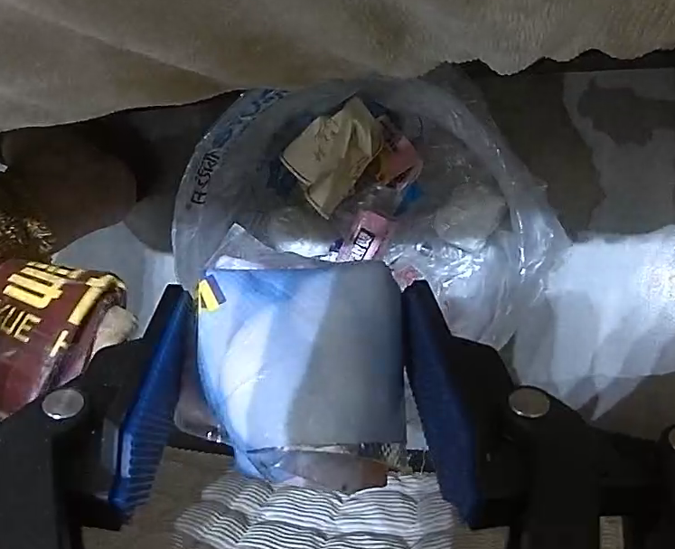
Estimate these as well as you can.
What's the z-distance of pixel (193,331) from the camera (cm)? roughly 11.5 cm
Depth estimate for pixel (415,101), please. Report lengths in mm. roughly 369 mm
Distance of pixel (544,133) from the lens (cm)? roughly 42.9 cm
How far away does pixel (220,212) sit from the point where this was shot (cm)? roughly 42.0 cm
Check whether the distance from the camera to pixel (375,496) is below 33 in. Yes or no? yes
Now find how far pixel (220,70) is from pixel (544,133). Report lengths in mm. roughly 365 mm
